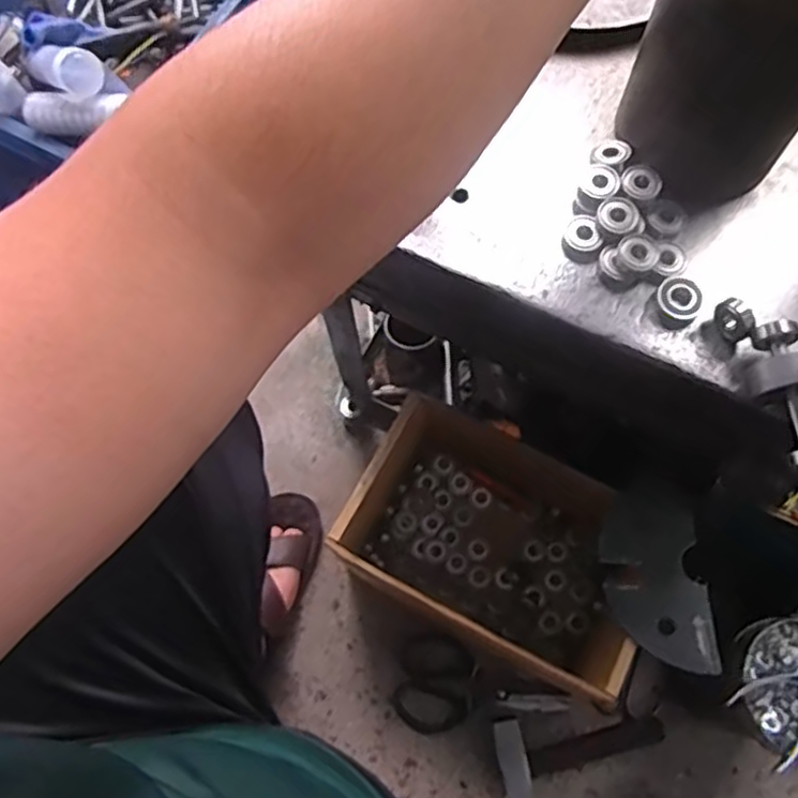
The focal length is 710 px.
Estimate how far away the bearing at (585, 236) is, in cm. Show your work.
Edges: (583, 214), (583, 263)
Real size ≈ 3.7 cm
Size in the image = 263 − 214 = 49 px
Depth = focal length × real size / size in the image = 710 × 3.7 / 49 = 53.6 cm
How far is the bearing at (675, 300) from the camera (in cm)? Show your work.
Edges: (677, 276), (677, 330)
Real size ≈ 3.9 cm
Size in the image = 330 − 276 = 54 px
Depth = focal length × real size / size in the image = 710 × 3.9 / 54 = 51.3 cm
